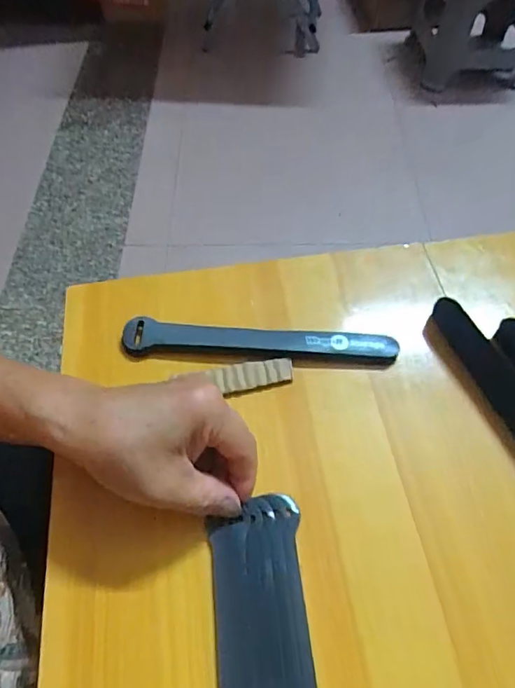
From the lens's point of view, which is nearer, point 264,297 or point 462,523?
point 462,523

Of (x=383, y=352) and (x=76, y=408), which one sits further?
(x=383, y=352)

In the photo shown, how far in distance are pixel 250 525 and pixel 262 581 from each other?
0.102 feet

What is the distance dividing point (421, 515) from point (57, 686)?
0.762 feet

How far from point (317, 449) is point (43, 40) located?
5.885 ft

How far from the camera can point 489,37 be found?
5.280 feet

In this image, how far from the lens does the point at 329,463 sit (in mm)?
314

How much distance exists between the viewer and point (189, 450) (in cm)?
24.5

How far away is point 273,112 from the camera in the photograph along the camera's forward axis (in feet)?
5.131

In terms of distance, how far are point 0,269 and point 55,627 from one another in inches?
69.66

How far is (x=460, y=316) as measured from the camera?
13.69 inches

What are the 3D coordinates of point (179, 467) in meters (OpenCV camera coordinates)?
(-0.041, 0.064, 0.243)

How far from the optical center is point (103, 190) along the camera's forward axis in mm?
1199

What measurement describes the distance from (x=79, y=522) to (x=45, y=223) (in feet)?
3.317

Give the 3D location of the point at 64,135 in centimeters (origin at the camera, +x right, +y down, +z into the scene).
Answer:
(-54.8, -58.9, 131.9)

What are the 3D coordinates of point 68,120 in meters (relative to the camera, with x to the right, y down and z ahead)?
(-0.536, -0.633, 1.323)

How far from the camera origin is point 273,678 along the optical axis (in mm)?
245

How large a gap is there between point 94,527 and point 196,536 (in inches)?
2.41

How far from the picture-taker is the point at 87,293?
1.256 ft

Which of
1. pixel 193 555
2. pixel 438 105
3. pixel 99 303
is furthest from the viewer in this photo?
pixel 438 105

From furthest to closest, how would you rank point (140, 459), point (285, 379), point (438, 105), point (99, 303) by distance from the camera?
point (438, 105), point (99, 303), point (285, 379), point (140, 459)

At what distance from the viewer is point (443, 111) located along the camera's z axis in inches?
62.81

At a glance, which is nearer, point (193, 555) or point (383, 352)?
point (193, 555)
